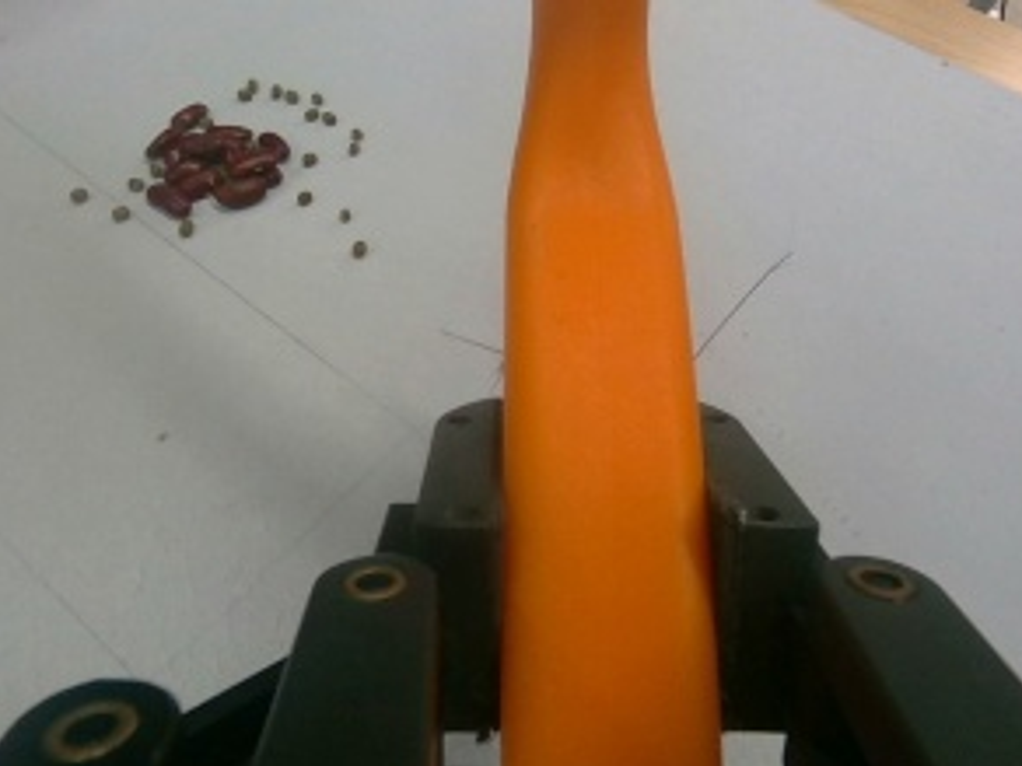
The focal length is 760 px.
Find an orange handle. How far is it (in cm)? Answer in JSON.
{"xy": [610, 701], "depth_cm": 7.6}
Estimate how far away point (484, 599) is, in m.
0.08
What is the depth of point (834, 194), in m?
0.28
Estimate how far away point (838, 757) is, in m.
0.07
